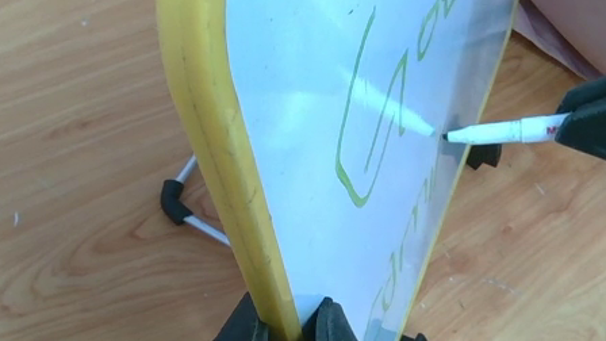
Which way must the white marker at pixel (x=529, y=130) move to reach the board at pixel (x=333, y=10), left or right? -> Left.
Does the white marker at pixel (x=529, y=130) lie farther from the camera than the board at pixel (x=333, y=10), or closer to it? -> Farther.
